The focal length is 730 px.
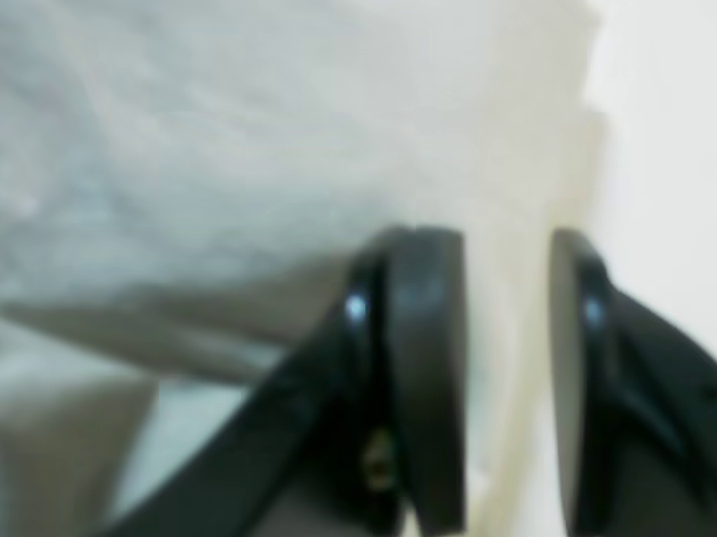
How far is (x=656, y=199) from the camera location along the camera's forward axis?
6.96 inches

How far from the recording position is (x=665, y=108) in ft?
0.590

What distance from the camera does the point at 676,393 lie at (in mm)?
75

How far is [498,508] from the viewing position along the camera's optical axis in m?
0.172

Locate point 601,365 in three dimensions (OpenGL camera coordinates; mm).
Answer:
(29, -11, -84)

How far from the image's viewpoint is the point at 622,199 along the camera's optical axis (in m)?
0.178

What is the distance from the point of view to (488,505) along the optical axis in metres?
0.172

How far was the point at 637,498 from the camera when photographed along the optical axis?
0.080 m

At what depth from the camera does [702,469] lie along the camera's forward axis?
0.065 meters

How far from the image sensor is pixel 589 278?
0.090 m
